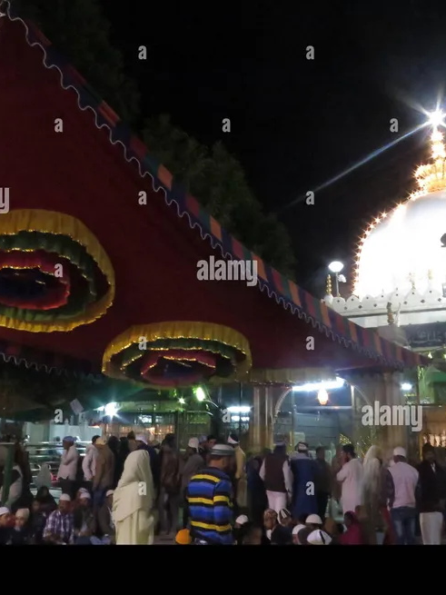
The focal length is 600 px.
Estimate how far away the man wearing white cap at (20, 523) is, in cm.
569.9
